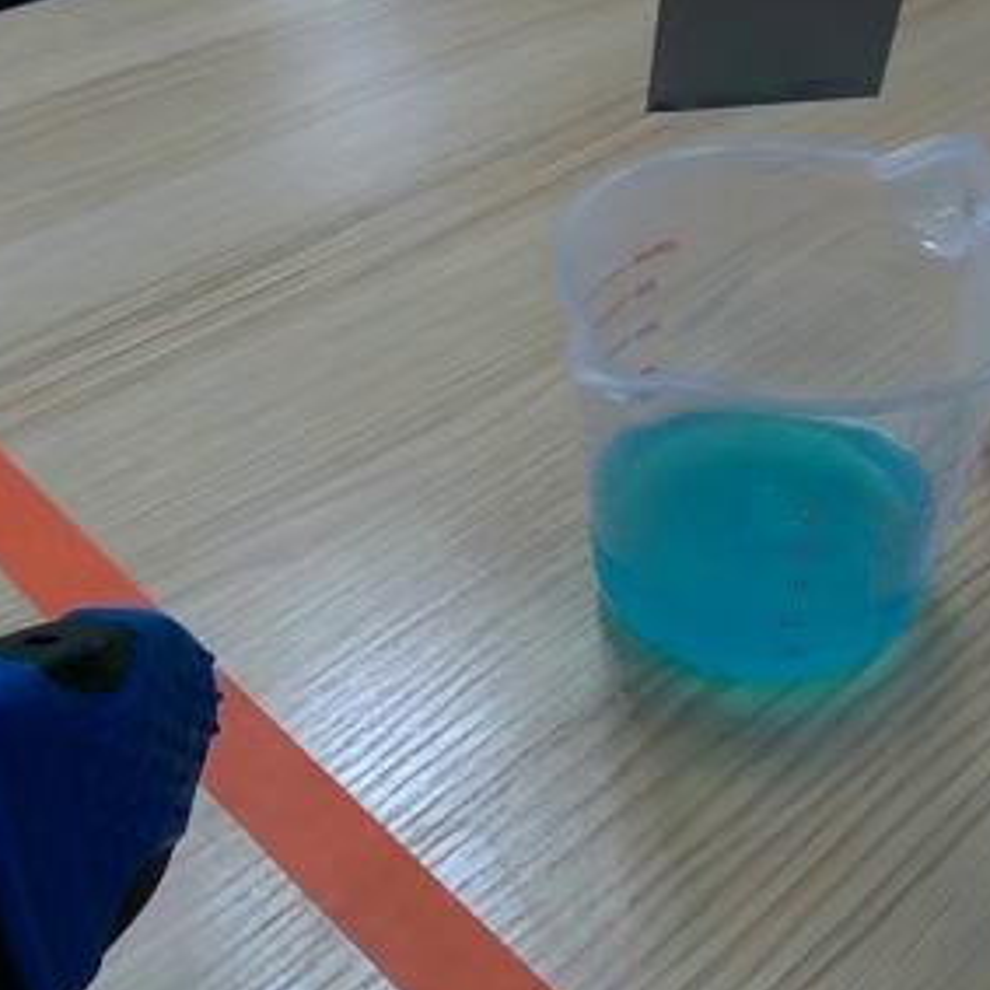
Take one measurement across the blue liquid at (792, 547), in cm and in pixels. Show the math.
Physical span ≈ 6.9 cm
Endpoints: (596, 547), (925, 547)
Apparent span = 925 - 596 = 329 px
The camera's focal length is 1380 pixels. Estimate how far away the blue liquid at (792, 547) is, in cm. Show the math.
Depth = focal length × physical span / apparent span = 1380 × 6.9 / 329 = 28.9 cm
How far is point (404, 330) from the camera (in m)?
0.383
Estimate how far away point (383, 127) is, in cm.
46.5
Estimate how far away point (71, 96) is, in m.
0.472
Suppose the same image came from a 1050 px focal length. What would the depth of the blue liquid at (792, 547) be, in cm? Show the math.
Depth = focal length × physical span / apparent span = 1050 × 6.9 / 329 = 22.0 cm
